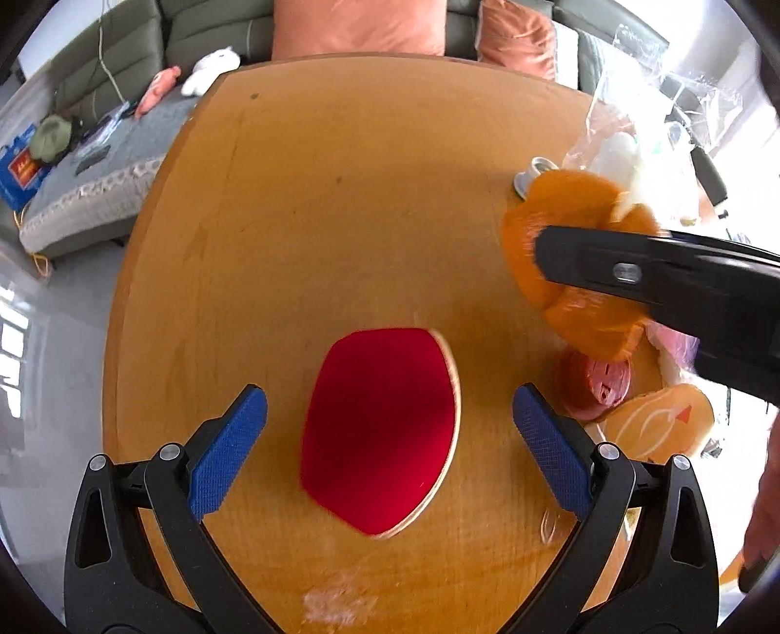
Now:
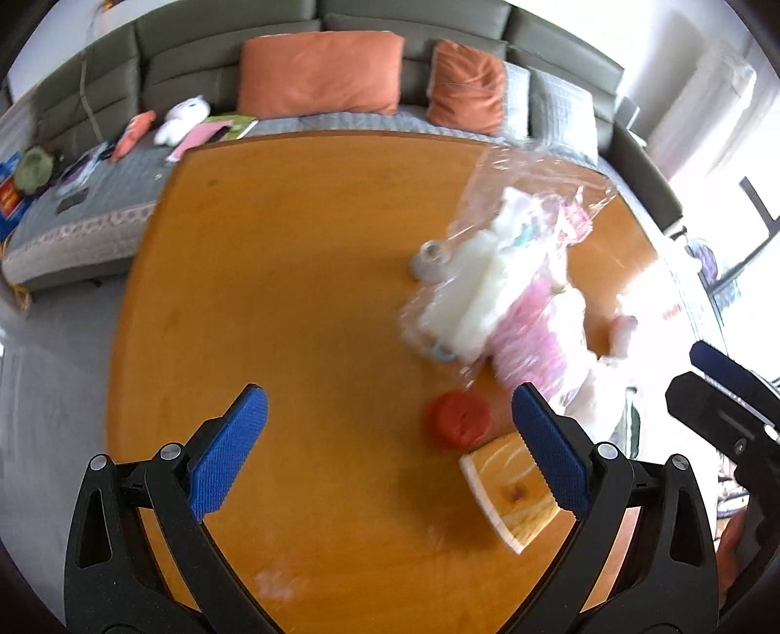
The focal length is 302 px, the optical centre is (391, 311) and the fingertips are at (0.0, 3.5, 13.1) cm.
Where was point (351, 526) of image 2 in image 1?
[444, 526]
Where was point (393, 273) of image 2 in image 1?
[491, 191]
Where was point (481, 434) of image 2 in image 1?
[622, 394]
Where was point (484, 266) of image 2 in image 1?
[630, 169]
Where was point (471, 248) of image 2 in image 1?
[614, 146]
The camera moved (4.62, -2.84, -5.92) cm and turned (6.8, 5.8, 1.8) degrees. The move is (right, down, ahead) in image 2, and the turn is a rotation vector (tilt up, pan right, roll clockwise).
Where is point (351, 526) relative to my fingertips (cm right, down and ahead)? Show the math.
Same point in image 1: (444, 526)
Lens distortion: too large to triangulate
Depth by eye: about 16.7 cm
Right of the camera: about -2.7 cm
Down from the camera: about 14.8 cm
Offset = (right, down, depth) - fingertips = (-2.7, 14.8, 16.7) - (0.0, 3.5, 13.1) = (-2.7, 11.3, 3.6) cm
Is that point where the fingertips would close? no
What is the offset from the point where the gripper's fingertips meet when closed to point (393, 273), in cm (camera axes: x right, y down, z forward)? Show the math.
Same point in image 1: (491, 191)
Lens distortion: too large to triangulate
Depth by eye: about 26.4 cm
Right of the camera = (x - centre x) * depth / focal length = (393 - 391) * 26.4 / 302 = 0.2 cm
Down from the camera = (y - centre y) * depth / focal length = (273 - 311) * 26.4 / 302 = -3.3 cm
Offset = (right, down, depth) - fingertips = (0.2, -3.3, 26.4) - (0.0, 3.5, 13.1) = (0.2, -6.8, 13.3) cm
Is that point where the fingertips would close? no
